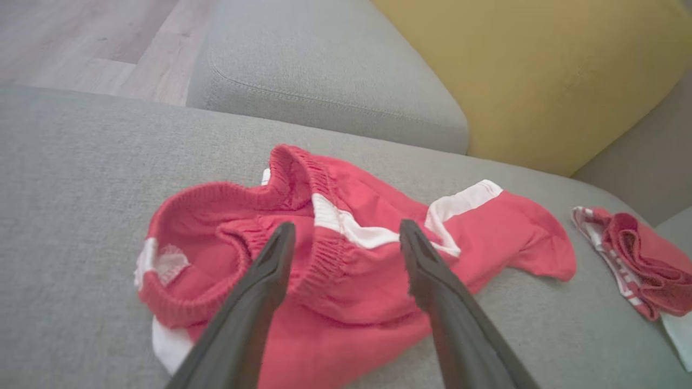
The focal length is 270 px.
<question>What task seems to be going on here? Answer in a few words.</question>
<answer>Picking up or folding clothes</answer>
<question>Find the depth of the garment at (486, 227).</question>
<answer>23.9 cm</answer>
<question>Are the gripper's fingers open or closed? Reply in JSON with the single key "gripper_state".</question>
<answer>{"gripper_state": "open"}</answer>
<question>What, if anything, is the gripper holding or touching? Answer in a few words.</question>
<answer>Apparently nothing; its fingers are open over red fabric</answer>
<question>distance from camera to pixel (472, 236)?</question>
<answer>21.1 cm</answer>
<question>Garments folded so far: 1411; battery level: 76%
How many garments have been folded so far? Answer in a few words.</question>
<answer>1411 garments</answer>
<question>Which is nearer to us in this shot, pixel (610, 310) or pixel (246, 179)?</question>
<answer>Pixel (246, 179)</answer>
